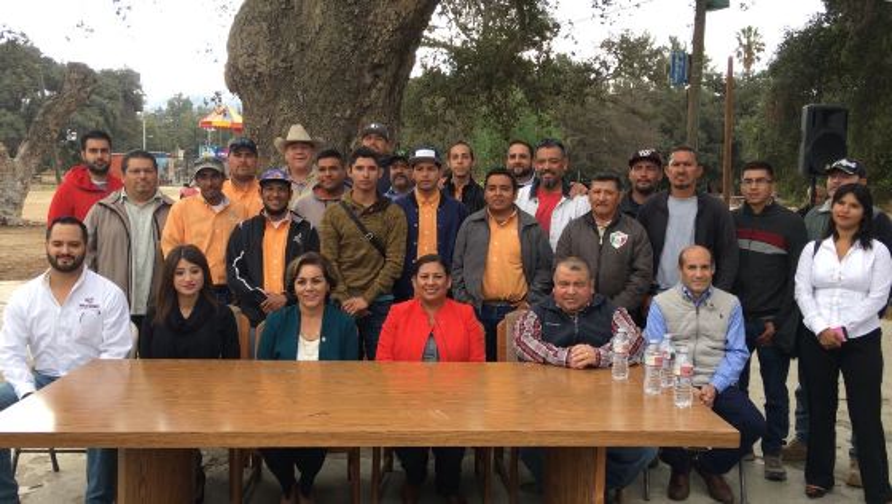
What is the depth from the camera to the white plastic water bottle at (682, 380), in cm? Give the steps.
Edges: (682, 345), (683, 408)
Physical size parallel to the image plane ≈ 26.9 cm
Size in the image = √((683 - 682)² + (408 - 345)²) = 63 px
Focal length ≈ 800 px
Depth = focal length × physical size / size in the image = 800 × 26.9 / 63 = 341.6 cm
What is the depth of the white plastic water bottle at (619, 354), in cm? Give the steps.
Edges: (621, 327), (619, 380)
Physical size parallel to the image plane ≈ 25.8 cm
Size in the image = √((621 - 619)² + (380 - 327)²) = 53 px
Depth = focal length × physical size / size in the image = 800 × 25.8 / 53 = 389.4 cm
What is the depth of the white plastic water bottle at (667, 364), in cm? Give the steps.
Edges: (667, 333), (667, 389)
Physical size parallel to the image plane ≈ 26.2 cm
Size in the image = 389 - 333 = 56 px
Depth = focal length × physical size / size in the image = 800 × 26.2 / 56 = 374.3 cm
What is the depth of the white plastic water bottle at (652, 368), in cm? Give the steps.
Edges: (653, 342), (652, 395)
Physical size parallel to the image plane ≈ 24.2 cm
Size in the image = √((653 - 652)² + (395 - 342)²) = 53 px
Depth = focal length × physical size / size in the image = 800 × 24.2 / 53 = 365.3 cm
